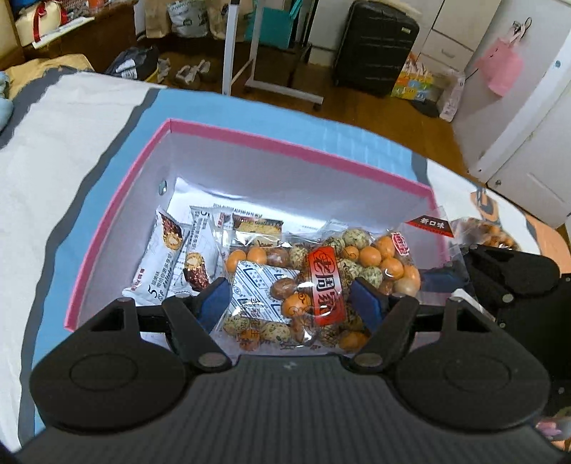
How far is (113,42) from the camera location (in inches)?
26.59

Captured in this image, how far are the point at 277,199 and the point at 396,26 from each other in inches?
50.75

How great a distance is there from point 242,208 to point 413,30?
134.7 centimetres

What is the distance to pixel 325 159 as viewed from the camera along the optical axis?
0.813 ft

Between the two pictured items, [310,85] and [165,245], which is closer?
[165,245]

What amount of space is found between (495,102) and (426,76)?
49.8 cm

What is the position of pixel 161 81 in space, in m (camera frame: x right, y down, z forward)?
(-0.661, -0.715, 1.124)

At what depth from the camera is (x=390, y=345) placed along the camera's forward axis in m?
0.066

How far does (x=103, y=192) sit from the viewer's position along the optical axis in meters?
0.300

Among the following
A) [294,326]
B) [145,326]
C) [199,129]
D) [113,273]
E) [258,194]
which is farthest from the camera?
[258,194]

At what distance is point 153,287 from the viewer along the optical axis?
0.723 feet

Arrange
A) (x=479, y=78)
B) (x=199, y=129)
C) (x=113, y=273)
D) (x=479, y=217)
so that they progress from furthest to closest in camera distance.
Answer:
(x=479, y=78), (x=479, y=217), (x=199, y=129), (x=113, y=273)

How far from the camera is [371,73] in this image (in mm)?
1275

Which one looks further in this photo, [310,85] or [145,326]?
[310,85]

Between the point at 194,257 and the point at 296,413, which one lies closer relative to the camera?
the point at 296,413

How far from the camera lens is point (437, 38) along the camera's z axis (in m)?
1.157

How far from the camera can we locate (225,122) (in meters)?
0.402

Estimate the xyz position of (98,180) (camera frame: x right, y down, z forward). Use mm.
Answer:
(-275, -57, 308)

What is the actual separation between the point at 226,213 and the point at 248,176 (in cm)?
4.9

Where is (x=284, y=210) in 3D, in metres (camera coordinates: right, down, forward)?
(-0.007, -0.012, 0.320)

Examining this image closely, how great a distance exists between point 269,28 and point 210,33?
0.367 m

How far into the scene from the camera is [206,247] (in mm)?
257

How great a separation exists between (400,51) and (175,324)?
60.15 inches
